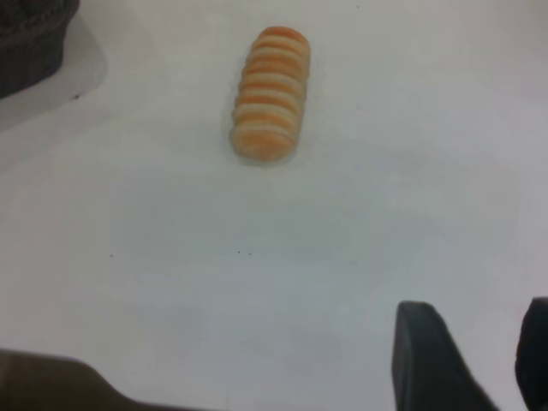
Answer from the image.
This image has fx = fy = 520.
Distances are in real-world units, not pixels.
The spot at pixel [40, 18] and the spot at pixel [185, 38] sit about 149 millimeters from each other.
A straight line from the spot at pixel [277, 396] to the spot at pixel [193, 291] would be 106 millimeters long.
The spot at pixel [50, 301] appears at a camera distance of 415 millimeters.
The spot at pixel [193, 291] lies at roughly 427 millimeters from the camera.
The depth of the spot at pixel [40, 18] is 439 millimeters.
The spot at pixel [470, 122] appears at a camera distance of 521 millimeters.
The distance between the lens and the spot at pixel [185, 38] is 545 millimeters.
